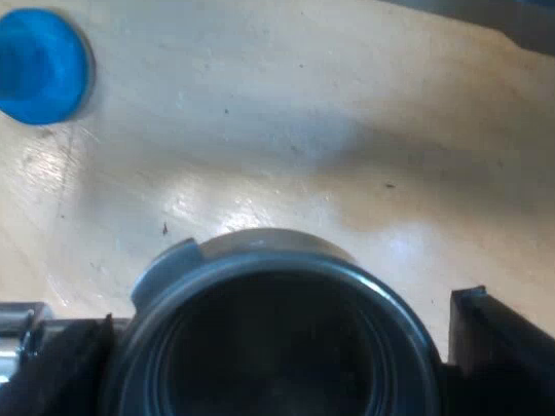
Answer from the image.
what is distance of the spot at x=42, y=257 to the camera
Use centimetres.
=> Measured from the camera, the spot at x=42, y=257 is 30.5 centimetres away.
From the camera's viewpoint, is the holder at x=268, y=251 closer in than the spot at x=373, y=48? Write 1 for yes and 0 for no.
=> 1
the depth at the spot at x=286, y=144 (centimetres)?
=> The spot at x=286, y=144 is at a depth of 26.9 centimetres.
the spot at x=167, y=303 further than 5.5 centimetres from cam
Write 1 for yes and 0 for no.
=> 1
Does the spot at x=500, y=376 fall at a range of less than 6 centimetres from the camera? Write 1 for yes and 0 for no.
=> 0
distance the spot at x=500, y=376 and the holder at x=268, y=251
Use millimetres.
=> Going straight from the spot at x=500, y=376 to the holder at x=268, y=251 covers 41 millimetres.
